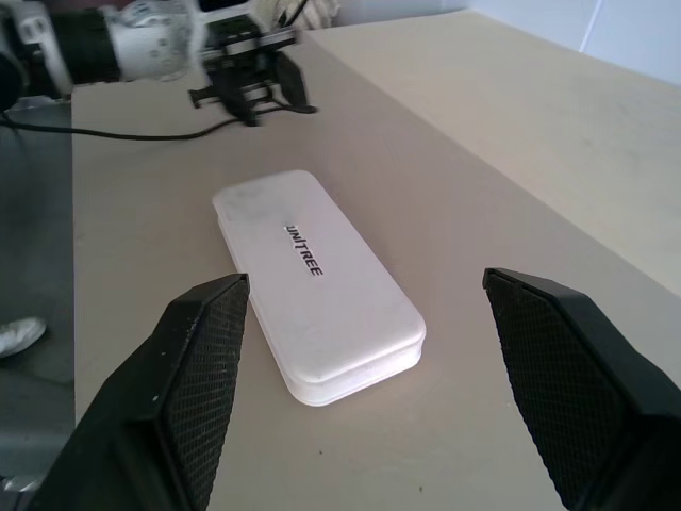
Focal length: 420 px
depth reading for the spot at [288, 362]:
24.3 cm.
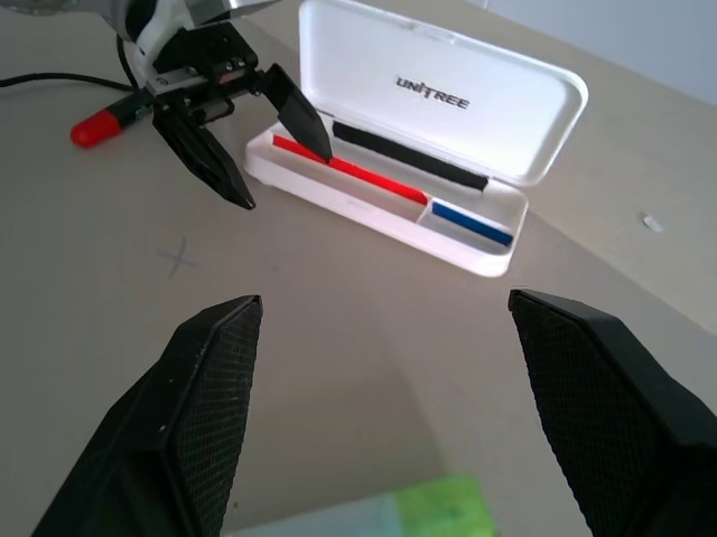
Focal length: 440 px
depth reading for the spot at [494, 161]:
27.7 cm.
